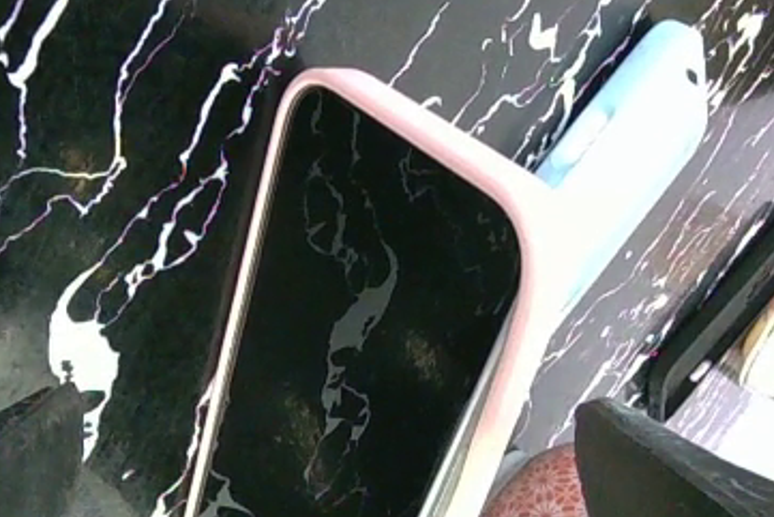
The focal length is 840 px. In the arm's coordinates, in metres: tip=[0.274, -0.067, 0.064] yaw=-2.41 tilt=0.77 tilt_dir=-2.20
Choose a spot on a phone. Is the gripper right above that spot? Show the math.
Phone: at (391, 318)
Spot straight below the gripper: (157, 267)
Gap right in the image ≈ 0.022 m
Gap up in the image ≈ 0.003 m
Image right, in the arm's axes = (cos(yaw), sin(yaw)) = (cos(-2.41), sin(-2.41)) = (-0.744, -0.668)
Image up, in the arm's axes = (-sin(yaw), cos(yaw)) = (0.668, -0.744)
Move = gap right × image right + gap up × image up = 0.022 × (-0.744, -0.668) + 0.003 × (0.668, -0.744) = (-0.014, -0.017) m
Target = tip + move = (0.274, -0.067) + (-0.014, -0.017) = (0.260, -0.084) m
Distance to move = √((-0.014)² + (-0.017)²) = 0.022 m
Lined up (within 0.02 m)? 0.022 ≥ 0.02, so no
